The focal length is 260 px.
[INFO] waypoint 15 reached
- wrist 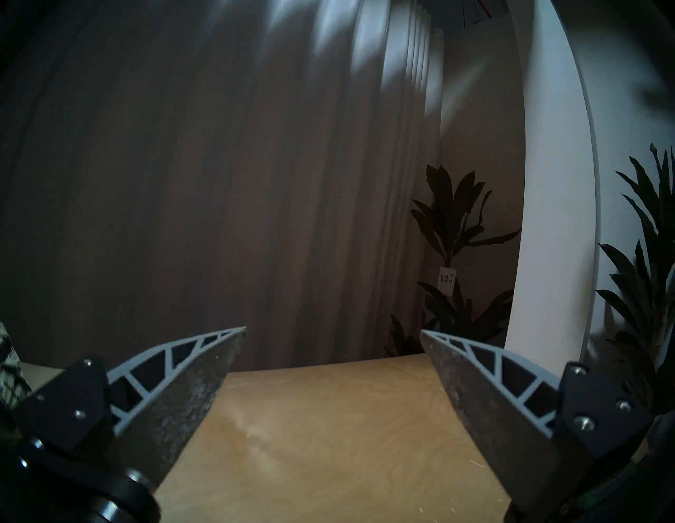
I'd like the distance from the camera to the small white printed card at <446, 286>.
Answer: Its depth is about 1179 millimetres.
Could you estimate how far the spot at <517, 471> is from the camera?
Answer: Its depth is about 52 millimetres.
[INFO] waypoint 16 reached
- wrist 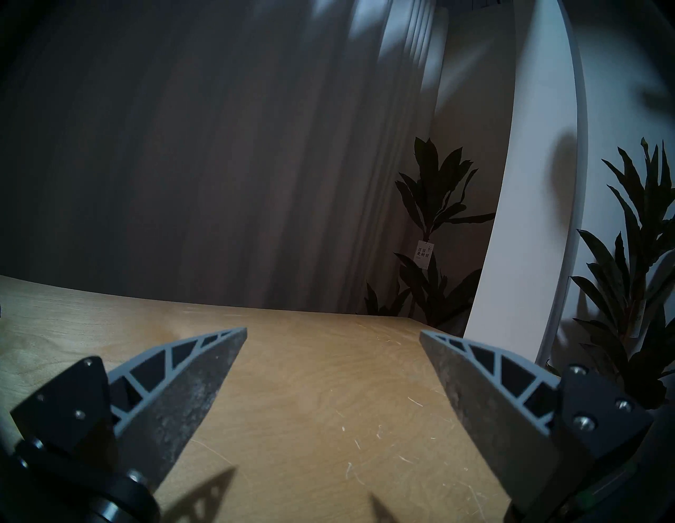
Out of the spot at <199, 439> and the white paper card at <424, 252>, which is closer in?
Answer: The spot at <199, 439> is closest.
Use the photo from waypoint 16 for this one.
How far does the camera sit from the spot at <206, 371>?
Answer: It's 82 millimetres away.
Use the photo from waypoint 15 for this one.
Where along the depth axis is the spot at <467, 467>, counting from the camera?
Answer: I'd say 247 millimetres.
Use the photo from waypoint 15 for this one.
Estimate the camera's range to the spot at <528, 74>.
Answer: It's about 733 millimetres away.
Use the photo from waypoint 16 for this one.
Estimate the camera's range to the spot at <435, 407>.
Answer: It's roughly 283 millimetres from the lens.
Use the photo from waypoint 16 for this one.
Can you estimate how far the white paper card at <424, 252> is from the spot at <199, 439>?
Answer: That's roughly 1190 millimetres.
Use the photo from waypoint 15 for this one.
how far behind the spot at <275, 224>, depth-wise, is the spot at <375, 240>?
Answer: The gap is 271 millimetres.
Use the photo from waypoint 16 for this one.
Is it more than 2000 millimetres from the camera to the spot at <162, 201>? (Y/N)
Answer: N
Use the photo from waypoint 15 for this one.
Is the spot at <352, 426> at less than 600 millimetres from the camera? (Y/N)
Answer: Y
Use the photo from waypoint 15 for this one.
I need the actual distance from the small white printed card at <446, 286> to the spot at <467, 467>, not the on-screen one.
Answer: Somewhere around 1013 millimetres.
